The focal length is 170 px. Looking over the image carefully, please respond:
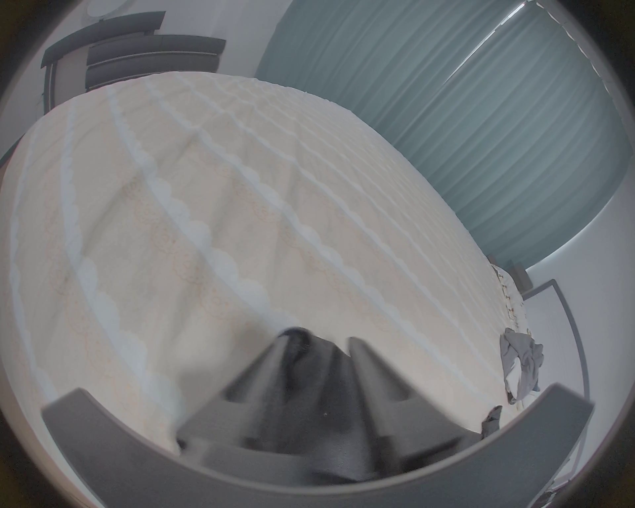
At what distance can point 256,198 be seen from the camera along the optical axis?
0.15 m

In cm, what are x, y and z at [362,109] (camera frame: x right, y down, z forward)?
(37.5, -116.5, 110.1)

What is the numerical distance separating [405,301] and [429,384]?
0.10 metres

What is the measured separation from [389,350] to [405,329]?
3.6cm

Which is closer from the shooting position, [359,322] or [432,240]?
[359,322]

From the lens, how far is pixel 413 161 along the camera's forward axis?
44.54 inches

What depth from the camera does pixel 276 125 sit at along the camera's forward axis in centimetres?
25.4

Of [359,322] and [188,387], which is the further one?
[359,322]

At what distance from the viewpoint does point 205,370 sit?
7.1 cm

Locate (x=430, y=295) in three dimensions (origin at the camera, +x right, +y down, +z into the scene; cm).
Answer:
(16.5, 6.0, 21.6)

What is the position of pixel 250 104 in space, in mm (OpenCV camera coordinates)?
(-128, -294, 257)

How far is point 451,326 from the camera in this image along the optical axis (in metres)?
0.21

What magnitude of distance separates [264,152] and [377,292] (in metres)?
0.21

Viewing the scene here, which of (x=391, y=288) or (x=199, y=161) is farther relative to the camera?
(x=391, y=288)

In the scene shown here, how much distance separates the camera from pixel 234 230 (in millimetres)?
121

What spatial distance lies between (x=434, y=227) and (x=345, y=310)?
398mm

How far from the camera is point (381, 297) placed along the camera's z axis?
0.17 meters

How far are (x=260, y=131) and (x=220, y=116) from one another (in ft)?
0.21

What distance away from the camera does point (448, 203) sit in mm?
1144

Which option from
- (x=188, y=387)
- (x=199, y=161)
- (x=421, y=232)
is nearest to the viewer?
(x=188, y=387)

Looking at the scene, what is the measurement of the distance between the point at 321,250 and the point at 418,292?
5.84 inches

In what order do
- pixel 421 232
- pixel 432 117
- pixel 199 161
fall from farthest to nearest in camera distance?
pixel 432 117
pixel 421 232
pixel 199 161

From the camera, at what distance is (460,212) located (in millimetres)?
1119
